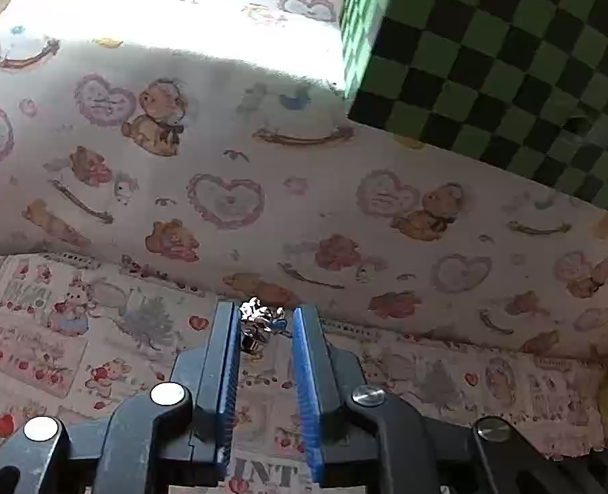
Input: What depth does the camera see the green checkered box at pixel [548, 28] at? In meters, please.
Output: 0.102 m
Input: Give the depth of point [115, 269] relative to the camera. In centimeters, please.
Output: 22.7 cm
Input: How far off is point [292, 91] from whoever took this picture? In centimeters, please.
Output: 15.2 cm
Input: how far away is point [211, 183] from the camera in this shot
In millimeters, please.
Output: 183 mm
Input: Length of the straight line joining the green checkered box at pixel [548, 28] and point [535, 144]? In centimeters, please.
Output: 4.5 cm
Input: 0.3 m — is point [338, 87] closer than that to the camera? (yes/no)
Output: yes
